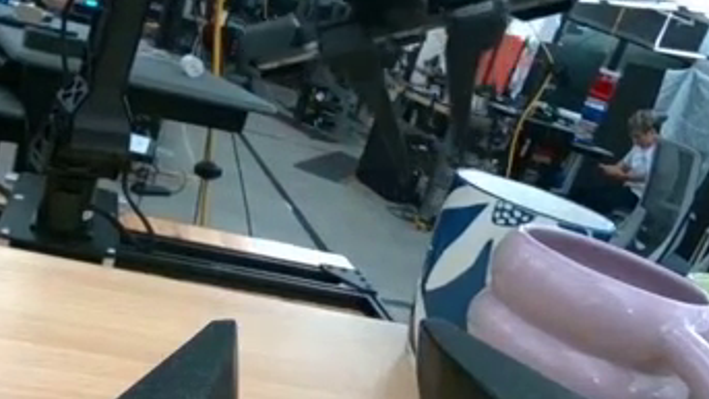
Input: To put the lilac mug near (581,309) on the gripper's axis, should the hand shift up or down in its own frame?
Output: Down
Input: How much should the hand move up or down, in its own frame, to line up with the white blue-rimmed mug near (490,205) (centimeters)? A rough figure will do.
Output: Down by 4cm
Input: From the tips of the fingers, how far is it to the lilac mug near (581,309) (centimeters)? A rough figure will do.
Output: Roughly 16cm
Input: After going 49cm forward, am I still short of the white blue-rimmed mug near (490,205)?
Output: No
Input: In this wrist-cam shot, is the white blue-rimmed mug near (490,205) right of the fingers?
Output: Yes
